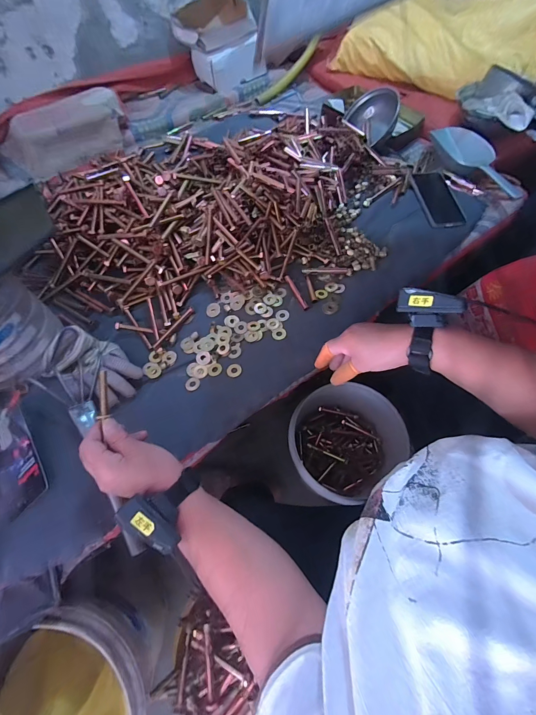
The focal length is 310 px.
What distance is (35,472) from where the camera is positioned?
0.399 m

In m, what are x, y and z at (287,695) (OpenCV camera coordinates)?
(0.017, 0.296, 0.272)

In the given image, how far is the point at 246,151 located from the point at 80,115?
0.432 m

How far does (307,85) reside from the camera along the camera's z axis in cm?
97.7

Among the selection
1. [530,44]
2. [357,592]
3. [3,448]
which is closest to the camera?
[357,592]

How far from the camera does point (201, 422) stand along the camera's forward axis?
1.623 feet

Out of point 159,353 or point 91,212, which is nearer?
point 159,353

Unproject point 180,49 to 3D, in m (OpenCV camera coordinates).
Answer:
(-0.250, -0.875, 0.884)

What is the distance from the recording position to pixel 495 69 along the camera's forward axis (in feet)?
2.450

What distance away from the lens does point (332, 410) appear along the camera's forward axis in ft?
2.804

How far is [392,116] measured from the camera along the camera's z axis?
711 millimetres

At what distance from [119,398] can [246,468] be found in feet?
1.545

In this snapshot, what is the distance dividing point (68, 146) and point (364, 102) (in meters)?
0.732

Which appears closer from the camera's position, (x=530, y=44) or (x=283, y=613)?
(x=283, y=613)

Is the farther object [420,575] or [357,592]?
[357,592]

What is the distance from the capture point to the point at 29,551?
0.405 m

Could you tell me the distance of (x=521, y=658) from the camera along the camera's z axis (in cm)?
16.7

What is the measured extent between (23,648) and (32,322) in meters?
0.570

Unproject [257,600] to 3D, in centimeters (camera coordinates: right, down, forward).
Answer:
(-1.1, 27.0, 34.5)

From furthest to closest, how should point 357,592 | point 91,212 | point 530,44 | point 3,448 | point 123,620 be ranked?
point 530,44, point 91,212, point 123,620, point 3,448, point 357,592

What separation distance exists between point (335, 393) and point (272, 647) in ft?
1.874

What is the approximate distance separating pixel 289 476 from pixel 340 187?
2.369 feet

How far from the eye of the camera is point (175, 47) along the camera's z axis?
874mm
